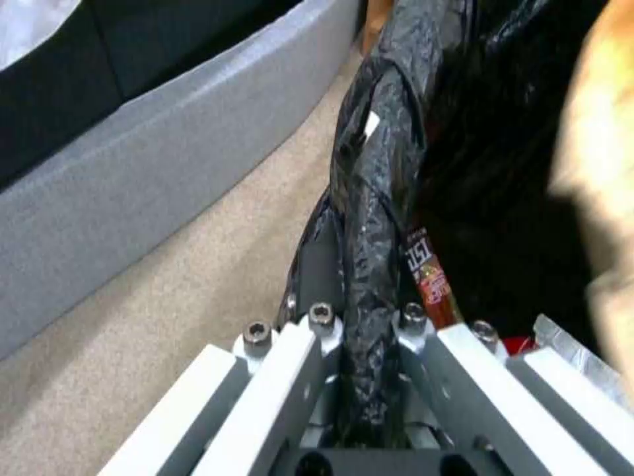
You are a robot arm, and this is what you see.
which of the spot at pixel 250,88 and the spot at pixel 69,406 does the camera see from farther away the spot at pixel 250,88
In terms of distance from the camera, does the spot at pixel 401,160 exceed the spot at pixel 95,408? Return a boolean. false
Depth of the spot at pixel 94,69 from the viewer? 39.4 cm
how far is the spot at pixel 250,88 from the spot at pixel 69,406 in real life 44.5 cm
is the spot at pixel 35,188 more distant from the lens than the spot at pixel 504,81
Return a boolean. true
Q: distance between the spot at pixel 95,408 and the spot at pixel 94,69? 32.5 cm
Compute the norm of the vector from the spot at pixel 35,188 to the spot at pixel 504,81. 47.9 cm
